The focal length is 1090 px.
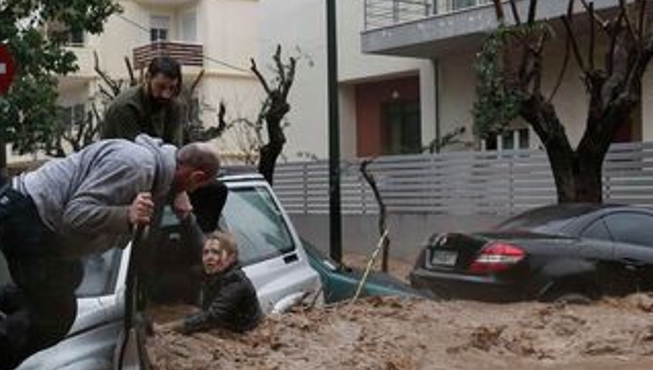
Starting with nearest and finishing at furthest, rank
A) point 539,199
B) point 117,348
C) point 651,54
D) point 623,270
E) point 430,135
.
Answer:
1. point 117,348
2. point 623,270
3. point 651,54
4. point 539,199
5. point 430,135

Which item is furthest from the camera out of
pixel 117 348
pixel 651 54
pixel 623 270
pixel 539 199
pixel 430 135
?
pixel 430 135

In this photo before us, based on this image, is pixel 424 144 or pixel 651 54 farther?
pixel 424 144

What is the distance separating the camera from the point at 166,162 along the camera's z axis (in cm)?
448

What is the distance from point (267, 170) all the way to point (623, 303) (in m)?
9.82

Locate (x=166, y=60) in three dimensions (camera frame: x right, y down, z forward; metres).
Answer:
(-0.89, -0.70, 6.10)

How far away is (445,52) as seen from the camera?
70.2ft

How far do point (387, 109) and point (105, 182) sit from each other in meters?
20.5

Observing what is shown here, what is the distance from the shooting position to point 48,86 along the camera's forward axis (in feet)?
46.5

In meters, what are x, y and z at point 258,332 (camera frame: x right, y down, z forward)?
(-0.33, 0.73, 5.38)

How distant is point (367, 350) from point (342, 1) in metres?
19.3

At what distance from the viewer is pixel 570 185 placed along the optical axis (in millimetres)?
14171

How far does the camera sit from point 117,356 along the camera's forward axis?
453cm

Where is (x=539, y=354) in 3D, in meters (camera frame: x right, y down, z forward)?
(1.37, 1.09, 6.92)

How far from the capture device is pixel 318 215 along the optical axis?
20421mm

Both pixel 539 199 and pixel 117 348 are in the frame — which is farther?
pixel 539 199

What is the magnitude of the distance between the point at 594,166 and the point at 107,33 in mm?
25031

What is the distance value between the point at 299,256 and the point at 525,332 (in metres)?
1.71

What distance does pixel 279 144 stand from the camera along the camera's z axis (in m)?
17.3

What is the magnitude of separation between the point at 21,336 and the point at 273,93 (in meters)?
13.7

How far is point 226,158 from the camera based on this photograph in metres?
29.7

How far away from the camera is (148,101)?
6.31 m

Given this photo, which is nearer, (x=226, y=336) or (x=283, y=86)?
(x=226, y=336)
